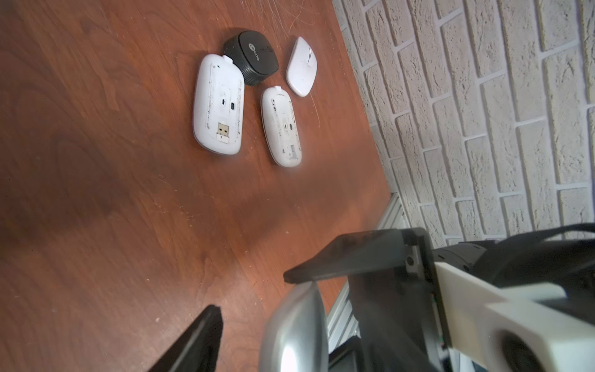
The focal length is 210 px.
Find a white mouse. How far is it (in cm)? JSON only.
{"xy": [279, 126], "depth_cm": 30.2}
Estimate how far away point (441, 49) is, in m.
0.487
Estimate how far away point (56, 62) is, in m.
0.166
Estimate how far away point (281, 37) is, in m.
0.373
